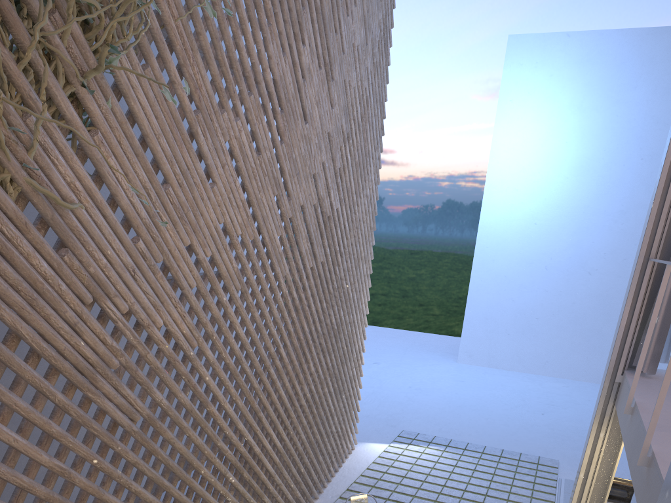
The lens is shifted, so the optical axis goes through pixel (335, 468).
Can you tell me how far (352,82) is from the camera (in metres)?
3.24

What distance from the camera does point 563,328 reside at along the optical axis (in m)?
8.19

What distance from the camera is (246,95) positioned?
6.83ft

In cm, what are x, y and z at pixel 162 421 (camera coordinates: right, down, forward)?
(-65, -17, 202)

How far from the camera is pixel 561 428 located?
6168 mm

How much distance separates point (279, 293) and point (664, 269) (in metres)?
1.77

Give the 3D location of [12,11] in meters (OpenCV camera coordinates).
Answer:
(-0.67, -0.94, 1.11)

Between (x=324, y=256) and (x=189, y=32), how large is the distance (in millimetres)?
1664

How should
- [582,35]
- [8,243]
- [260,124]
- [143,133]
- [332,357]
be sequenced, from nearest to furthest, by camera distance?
[8,243] < [143,133] < [260,124] < [332,357] < [582,35]

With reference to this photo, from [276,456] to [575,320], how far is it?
22.0 ft

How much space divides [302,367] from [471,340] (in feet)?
20.2

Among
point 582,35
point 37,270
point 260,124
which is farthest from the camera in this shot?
point 582,35

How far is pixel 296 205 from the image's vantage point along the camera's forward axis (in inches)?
108

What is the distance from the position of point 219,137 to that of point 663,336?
6.41ft

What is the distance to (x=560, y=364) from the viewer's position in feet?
27.5

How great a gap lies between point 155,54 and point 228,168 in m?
1.94

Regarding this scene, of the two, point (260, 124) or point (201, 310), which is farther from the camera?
point (260, 124)

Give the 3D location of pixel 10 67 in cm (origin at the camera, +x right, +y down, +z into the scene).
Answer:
(-68, -84, 113)

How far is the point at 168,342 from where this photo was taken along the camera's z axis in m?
1.96

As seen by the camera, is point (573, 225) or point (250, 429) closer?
point (250, 429)

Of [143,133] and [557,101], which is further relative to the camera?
[557,101]

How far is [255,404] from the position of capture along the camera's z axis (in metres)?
2.68

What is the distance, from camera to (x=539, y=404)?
701cm
